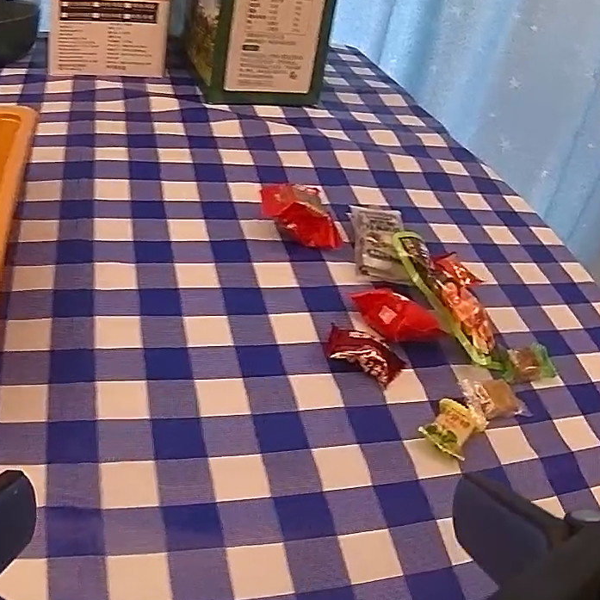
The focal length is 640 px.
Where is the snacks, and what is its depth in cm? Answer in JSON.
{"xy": [414, 315], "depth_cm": 39.7}
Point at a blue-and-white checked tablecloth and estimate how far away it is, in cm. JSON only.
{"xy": [177, 328], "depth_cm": 40.2}
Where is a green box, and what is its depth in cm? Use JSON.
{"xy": [272, 14], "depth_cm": 60.3}
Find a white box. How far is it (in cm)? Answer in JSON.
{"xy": [113, 5], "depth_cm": 63.8}
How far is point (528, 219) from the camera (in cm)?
57.9
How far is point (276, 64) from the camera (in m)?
0.641
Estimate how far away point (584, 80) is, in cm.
90.2
